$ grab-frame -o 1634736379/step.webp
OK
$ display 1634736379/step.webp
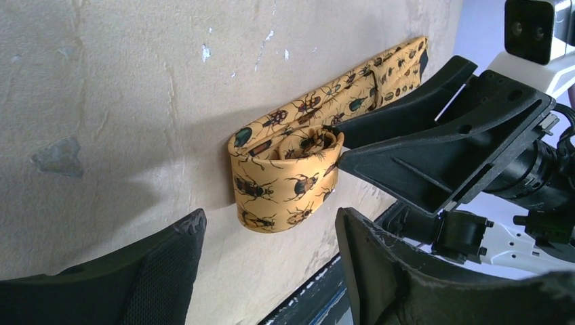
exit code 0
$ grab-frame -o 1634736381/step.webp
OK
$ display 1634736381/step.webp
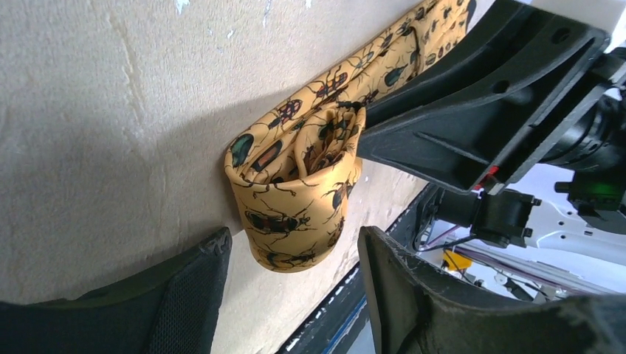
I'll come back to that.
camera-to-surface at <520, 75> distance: 15.5 cm
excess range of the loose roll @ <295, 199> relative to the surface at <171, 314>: 4.1 cm
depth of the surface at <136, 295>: 7.2 cm
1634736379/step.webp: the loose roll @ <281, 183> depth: 16.5 cm
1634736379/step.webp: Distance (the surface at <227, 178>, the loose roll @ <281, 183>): 4.5 cm
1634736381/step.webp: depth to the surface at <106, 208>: 10.3 cm
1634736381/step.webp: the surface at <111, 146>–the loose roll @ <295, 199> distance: 6.5 cm
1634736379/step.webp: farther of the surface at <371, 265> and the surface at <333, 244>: the surface at <333, 244>
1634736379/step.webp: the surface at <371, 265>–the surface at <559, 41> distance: 19.6 cm
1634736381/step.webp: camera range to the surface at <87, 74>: 8.8 cm
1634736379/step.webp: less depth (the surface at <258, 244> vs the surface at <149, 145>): the surface at <149, 145>
